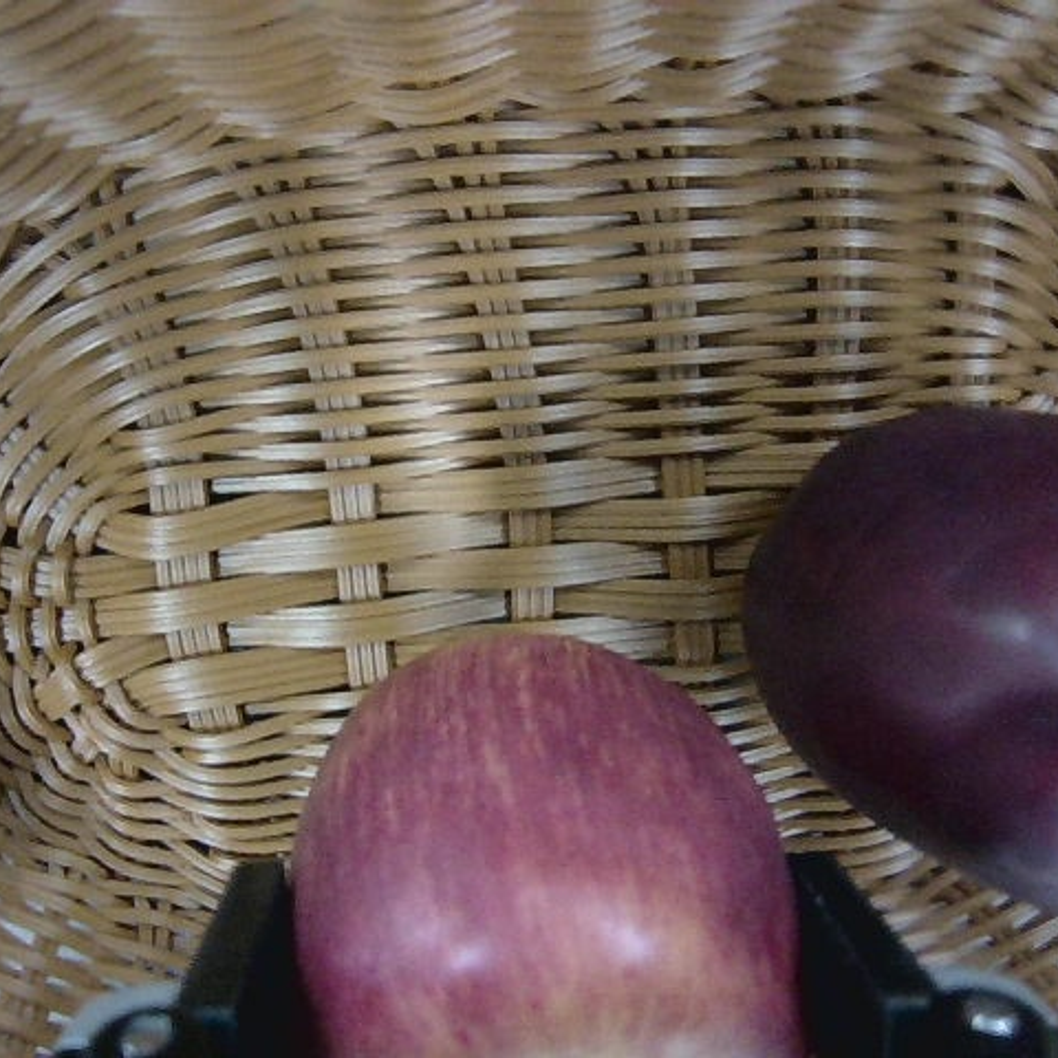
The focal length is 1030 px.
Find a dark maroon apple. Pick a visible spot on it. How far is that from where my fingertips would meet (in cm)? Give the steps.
Where the fingertips would meet: at (529, 898), depth ≈ 16.0 cm
Dark maroon apple: at (541, 869), depth ≈ 11.3 cm
Forward = object depth - fingertip depth = 11.3 - 16.0 = -4.7 cm
Right of the fingertips ≈ -0.2 cm
Down from the fingertips ≈ -2.0 cm
Total distance = √(forward² + right² + down²) = √((-4.7)² + (-0.2)² + (-2.0)²) = 5.1 cm
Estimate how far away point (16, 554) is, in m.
0.196
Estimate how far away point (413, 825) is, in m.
0.120
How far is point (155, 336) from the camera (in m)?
0.187
